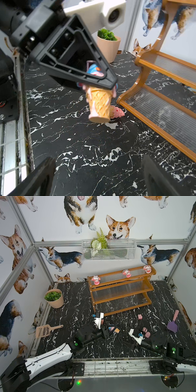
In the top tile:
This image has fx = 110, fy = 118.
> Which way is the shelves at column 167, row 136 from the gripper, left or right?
right
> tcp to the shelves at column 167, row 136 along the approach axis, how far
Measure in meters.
0.173m
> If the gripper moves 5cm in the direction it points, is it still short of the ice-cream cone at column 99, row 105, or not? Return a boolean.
false
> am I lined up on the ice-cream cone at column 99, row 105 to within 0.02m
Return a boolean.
false
